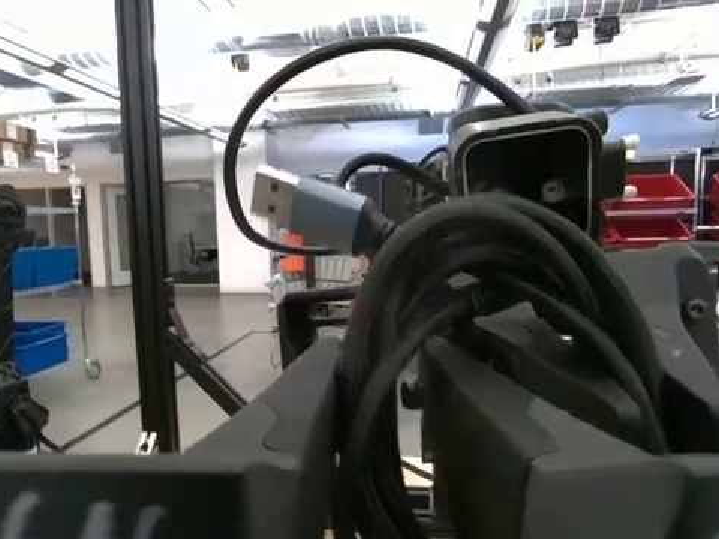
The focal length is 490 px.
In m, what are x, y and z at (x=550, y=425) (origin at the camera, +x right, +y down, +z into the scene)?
(0.025, 0.021, 0.066)

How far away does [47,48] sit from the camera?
164.38 inches

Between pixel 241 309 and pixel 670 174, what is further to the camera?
pixel 241 309

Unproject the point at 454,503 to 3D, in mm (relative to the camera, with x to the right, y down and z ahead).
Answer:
(16, 41, 85)

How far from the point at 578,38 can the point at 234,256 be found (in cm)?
423.6

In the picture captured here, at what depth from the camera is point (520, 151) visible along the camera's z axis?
17.8cm

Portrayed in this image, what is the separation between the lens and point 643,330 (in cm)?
9.9

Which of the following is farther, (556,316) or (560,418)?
(556,316)

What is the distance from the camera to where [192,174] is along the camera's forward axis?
5.466 metres

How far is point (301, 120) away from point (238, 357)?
2.602 metres

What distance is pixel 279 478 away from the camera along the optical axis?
0.047 m

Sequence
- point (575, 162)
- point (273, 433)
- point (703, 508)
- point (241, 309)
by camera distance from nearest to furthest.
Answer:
point (703, 508) < point (273, 433) < point (575, 162) < point (241, 309)

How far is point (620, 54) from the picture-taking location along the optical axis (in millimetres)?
4469

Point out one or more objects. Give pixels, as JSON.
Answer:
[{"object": "grey plug", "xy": [297, 202]}]

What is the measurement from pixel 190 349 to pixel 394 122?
505.8 cm

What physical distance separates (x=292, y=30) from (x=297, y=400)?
186.52 inches

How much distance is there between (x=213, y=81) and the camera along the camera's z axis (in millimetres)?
4782

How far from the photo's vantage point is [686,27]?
431.2 cm
